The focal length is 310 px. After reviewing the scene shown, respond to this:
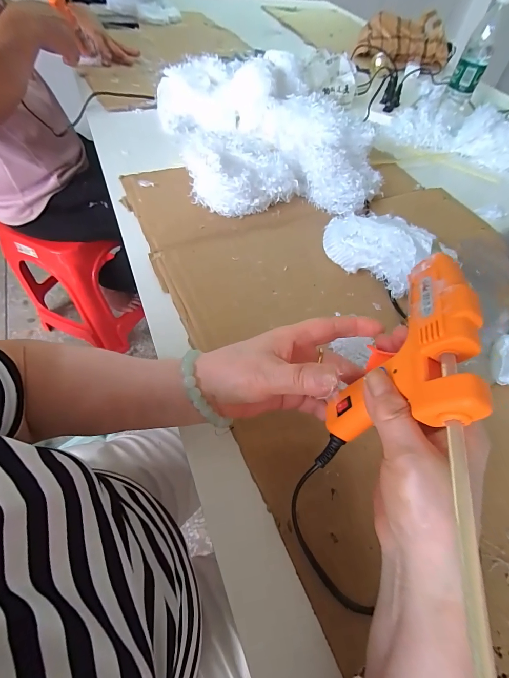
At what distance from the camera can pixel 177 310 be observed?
1.238ft

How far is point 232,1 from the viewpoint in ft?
4.74

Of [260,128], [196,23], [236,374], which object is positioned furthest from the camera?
[196,23]

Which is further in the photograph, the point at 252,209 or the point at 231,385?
the point at 252,209

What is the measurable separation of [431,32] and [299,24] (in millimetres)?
689

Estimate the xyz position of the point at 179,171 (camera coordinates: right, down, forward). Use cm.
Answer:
(-12.7, -28.8, 55.4)

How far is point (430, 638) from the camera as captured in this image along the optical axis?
143mm

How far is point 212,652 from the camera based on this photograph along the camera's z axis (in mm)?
344

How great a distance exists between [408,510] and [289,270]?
0.33m

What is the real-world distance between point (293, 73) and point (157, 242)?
532mm

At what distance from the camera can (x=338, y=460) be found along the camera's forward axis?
0.924 ft

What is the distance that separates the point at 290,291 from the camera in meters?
0.41

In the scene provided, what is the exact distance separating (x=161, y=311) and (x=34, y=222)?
74.0 cm

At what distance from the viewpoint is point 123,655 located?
17.1cm

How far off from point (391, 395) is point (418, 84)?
1218mm

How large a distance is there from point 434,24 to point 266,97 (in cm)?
99.2

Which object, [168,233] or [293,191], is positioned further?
[293,191]

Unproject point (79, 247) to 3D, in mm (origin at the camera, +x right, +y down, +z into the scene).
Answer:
(-511, -268, 957)

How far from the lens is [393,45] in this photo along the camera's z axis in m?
1.03

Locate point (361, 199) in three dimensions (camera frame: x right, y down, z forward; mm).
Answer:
(173, -223, 495)

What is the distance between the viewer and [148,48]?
950 millimetres

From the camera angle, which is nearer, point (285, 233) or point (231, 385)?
point (231, 385)

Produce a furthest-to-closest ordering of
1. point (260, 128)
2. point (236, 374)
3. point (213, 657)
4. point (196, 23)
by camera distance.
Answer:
point (196, 23)
point (260, 128)
point (213, 657)
point (236, 374)
